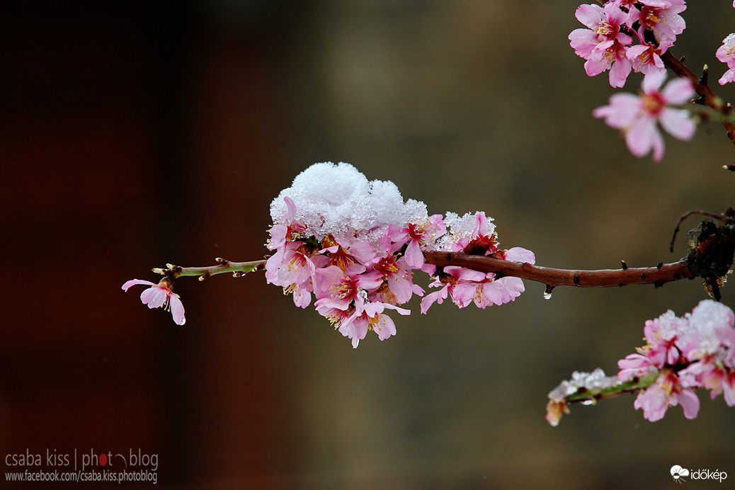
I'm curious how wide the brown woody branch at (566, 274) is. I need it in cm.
0.7 cm, roughly.

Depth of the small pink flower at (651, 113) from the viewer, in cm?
The depth is 24.0 cm.

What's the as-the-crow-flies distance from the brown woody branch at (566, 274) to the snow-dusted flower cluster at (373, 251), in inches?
Roughly 3.3 in in a straight line.

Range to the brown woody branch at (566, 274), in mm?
About 337 mm from the camera.

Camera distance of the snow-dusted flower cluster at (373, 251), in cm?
Somewhere near 32.8 cm.

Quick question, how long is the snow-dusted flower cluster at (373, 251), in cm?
Best guess, 10.9 cm.

